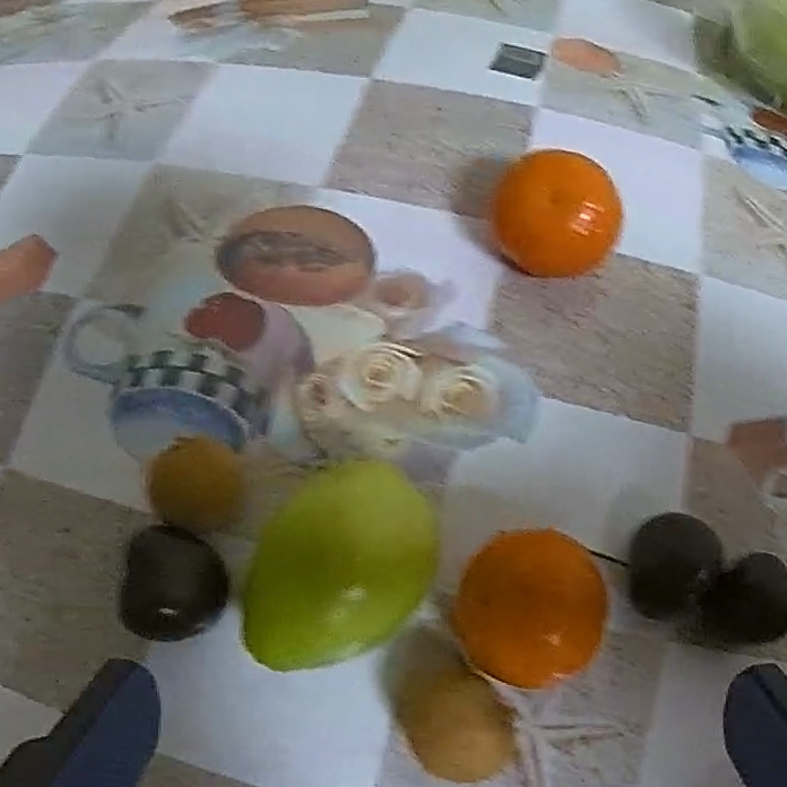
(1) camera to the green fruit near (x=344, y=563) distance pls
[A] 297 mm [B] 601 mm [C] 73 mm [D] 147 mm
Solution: D
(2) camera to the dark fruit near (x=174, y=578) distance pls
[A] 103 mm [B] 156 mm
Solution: B
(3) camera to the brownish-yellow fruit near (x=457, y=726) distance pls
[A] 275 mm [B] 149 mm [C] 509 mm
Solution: B
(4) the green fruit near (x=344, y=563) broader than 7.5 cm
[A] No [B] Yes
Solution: A
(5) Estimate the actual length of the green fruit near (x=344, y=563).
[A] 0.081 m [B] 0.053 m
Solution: B
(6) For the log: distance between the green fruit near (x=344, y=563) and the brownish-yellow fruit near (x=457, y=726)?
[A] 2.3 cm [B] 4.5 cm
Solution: B
